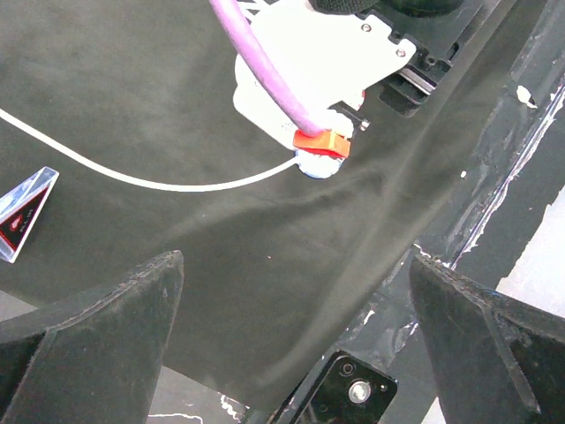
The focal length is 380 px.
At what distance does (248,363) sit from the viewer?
0.313 m

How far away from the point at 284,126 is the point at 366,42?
0.184ft

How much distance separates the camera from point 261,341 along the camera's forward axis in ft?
1.027

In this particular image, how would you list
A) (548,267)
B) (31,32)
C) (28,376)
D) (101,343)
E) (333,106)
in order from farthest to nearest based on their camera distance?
(548,267) → (31,32) → (333,106) → (101,343) → (28,376)

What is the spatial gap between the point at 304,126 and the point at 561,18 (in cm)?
32.7

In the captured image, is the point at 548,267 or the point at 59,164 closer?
the point at 59,164

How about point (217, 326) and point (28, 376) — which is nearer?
point (28, 376)

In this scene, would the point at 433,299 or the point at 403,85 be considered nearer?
the point at 433,299

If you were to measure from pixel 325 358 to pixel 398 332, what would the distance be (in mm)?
70

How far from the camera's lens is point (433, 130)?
316 millimetres

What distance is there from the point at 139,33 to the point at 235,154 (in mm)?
107

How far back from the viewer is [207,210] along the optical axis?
0.967 ft

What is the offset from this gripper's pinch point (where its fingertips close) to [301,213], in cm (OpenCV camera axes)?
(1.1, -1.8, 15.7)

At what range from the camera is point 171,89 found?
28.1cm

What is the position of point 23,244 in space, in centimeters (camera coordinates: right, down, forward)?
(-18.2, 2.3, 27.4)

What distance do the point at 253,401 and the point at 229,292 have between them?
97 mm

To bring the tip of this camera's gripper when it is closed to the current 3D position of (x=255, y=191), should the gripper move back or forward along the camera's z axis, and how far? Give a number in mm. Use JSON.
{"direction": "forward", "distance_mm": 150}

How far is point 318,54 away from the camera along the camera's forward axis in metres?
0.163

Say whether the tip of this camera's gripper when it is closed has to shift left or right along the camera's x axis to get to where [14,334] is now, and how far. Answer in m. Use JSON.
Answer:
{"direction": "left", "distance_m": 0.055}

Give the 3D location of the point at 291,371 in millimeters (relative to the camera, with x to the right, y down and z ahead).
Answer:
(8, 135, 320)

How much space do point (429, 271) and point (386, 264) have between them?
20.4cm

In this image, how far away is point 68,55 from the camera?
0.879ft

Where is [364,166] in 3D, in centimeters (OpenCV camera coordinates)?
(6.7, -3.7, 31.0)

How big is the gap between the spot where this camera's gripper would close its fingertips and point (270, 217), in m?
0.155

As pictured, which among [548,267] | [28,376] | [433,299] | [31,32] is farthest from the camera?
[548,267]

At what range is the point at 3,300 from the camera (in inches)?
10.96

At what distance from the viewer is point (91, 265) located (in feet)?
0.936
